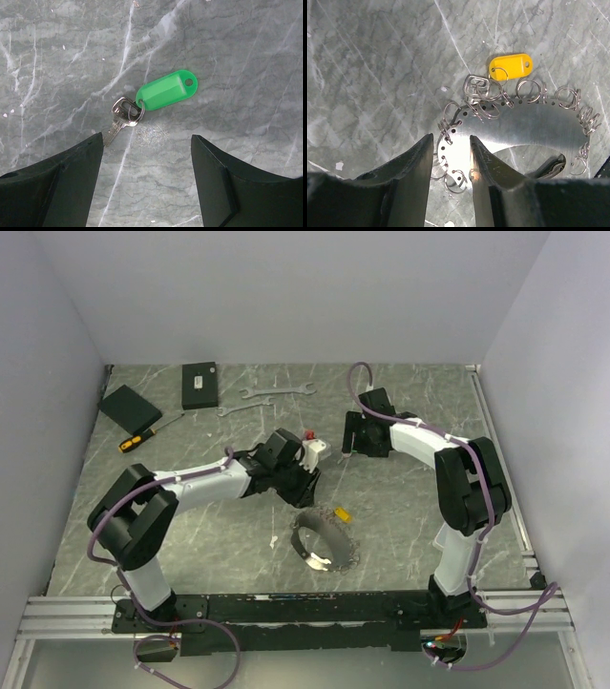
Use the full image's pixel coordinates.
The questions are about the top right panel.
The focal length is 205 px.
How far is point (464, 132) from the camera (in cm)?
19.8
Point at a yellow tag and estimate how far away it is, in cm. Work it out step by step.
Location: (510, 66)
Edges: (508, 55), (511, 79)
Size in pixels = sqrt((511 - 508)^2 + (79 - 55)^2) = 24 px
Real size ≈ 2.2 cm
Distance = focal length * real size / size in pixels = 205 * 2.2 / 24 = 18.8 cm
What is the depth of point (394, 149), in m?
0.183
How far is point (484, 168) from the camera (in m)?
0.085
